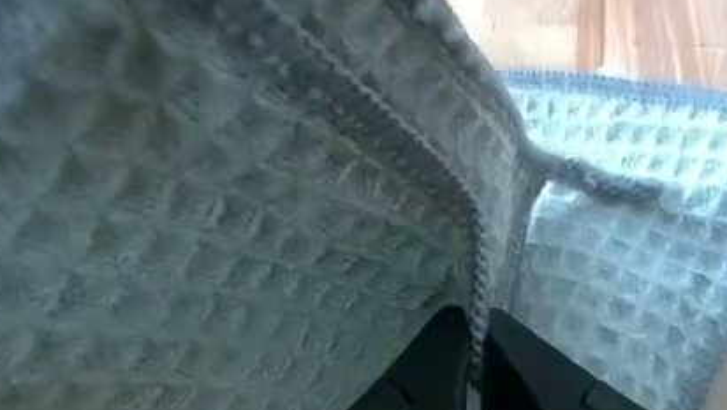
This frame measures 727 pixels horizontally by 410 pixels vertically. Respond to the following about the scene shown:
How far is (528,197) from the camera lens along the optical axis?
0.481 feet

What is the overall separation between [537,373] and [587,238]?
73 millimetres

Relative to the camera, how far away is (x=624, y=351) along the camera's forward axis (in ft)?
0.394

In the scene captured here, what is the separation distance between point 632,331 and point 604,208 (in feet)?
0.107

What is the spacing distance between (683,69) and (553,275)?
0.273 feet

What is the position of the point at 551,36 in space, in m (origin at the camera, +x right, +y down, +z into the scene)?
(0.064, -0.057, 0.190)

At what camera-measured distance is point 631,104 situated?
149mm

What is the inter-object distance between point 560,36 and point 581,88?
3.9cm

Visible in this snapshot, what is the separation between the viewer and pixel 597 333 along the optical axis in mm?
124

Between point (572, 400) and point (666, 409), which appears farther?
point (666, 409)

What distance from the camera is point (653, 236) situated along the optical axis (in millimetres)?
131

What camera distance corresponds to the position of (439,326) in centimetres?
9.2

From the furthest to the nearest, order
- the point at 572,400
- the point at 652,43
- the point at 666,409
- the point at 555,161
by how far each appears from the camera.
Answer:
the point at 652,43 > the point at 555,161 > the point at 666,409 > the point at 572,400

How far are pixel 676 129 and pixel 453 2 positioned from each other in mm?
104

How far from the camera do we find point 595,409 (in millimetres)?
62

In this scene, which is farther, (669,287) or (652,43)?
(652,43)

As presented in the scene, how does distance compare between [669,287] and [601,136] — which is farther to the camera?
[601,136]

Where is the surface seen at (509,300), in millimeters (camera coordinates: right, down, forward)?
(36, 23, 136)

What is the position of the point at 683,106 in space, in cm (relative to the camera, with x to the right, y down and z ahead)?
(8.4, -2.6, 14.3)

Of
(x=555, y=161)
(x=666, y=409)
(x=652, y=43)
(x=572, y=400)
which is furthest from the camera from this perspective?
(x=652, y=43)

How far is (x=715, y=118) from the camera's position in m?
0.137

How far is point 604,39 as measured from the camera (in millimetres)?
181
